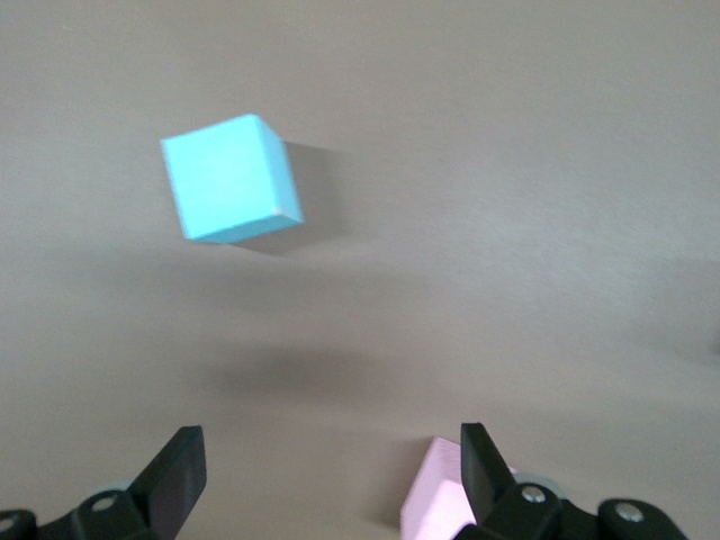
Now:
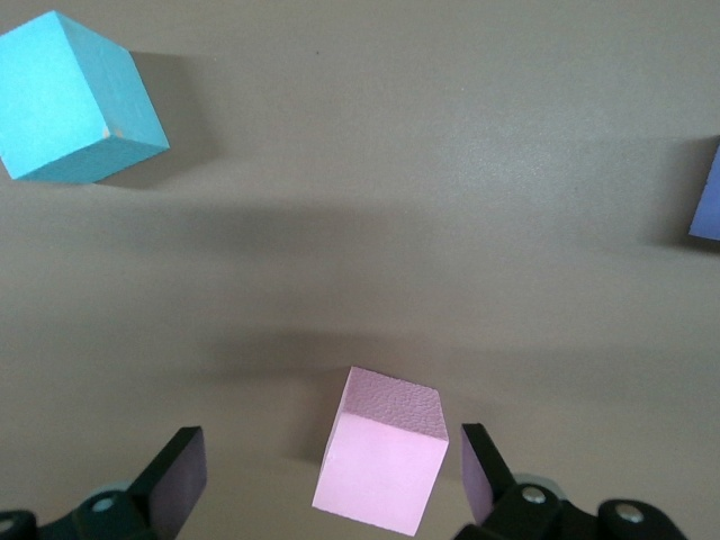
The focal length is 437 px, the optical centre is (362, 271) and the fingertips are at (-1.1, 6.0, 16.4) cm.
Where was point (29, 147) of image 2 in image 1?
[208, 215]
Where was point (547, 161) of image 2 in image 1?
[629, 271]
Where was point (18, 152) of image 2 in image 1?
[197, 218]
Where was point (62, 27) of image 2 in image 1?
[256, 126]
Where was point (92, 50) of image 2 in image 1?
[270, 143]
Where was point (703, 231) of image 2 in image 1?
out of view
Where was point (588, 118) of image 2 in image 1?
[669, 239]
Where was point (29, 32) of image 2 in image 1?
[231, 127]
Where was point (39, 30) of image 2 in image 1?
[239, 127]
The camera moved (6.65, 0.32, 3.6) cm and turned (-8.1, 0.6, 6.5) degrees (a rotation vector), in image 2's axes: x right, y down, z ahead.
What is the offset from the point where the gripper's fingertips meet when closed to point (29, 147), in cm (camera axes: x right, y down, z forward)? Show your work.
Same point in image 1: (208, 215)
Lens distortion: small
Corrected for the turn = (208, 215) rotated by (8.1, -0.6, -6.5) degrees = (190, 169)
Parallax in x = 190 − 29 = 161 px
Pixels from centre = 190 − 362 = -172 px
Depth = (focal length × move right − pixels from centre × move ahead) ÷ parallax = (437 × 6.65 − (-172) × 3.6) ÷ 161 = (2906.05 − (-619.2)) ÷ 161 = 3525.25 ÷ 161 = 21.9 cm
Right of the camera ≈ -16.9 cm
Down from the camera ≈ -6.3 cm
From the fingertips = (right, down, depth) − fingertips = (-16.9, -6.3, 21.9) − (-1.1, 6.0, 16.4) = (-15.8, -12.3, 5.5) cm
Between the fingers? no
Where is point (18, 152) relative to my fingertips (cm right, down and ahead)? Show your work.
Same point in image 1: (197, 218)
Lens distortion: small
Corrected for the turn = (197, 218) rotated by (8.1, -0.6, -6.5) degrees = (179, 174)
Parallax in x = 179 − 18 = 161 px
Pixels from centre = 179 − 362 = -183 px
Depth = (focal length × move right − pixels from centre × move ahead) ÷ parallax = (437 × 6.65 − (-183) × 3.6) ÷ 161 = (2906.05 − (-658.8)) ÷ 161 = 3564.85 ÷ 161 = 22.1 cm
Right of the camera ≈ -17.6 cm
Down from the camera ≈ -6.1 cm
From the fingertips = (right, down, depth) − fingertips = (-17.6, -6.1, 22.1) − (-1.1, 6.0, 16.4) = (-16.5, -12.1, 5.7) cm
Between the fingers? no
